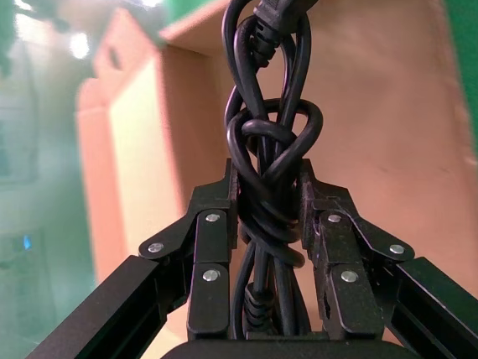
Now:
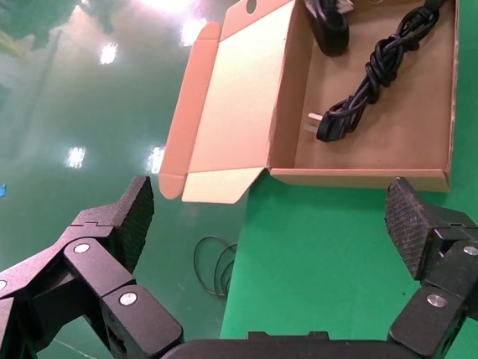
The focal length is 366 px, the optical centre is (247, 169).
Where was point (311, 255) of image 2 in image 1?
out of view
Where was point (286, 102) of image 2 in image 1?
hidden
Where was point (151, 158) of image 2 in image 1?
hidden
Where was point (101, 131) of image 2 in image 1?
hidden
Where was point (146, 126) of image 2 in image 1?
hidden
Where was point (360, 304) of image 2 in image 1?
out of view
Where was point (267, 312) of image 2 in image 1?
out of view
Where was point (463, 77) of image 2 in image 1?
out of view
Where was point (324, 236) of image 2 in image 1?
out of view
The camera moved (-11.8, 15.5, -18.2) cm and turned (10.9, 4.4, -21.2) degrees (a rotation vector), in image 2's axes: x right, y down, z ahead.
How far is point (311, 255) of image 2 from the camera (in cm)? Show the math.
Same point in image 1: out of view, so can't triangulate
Depth: about 40.8 cm
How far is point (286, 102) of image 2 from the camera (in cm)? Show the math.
Same point in image 1: hidden, so can't triangulate
Depth: about 43.5 cm
